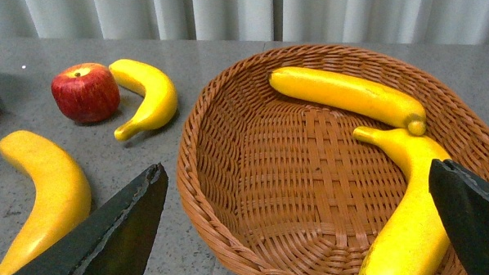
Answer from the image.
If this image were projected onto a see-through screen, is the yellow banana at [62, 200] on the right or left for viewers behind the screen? right
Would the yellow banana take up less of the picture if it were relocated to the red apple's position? yes
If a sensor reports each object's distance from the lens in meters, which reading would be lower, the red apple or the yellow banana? the yellow banana
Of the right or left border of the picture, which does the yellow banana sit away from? right
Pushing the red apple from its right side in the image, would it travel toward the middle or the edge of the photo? the edge
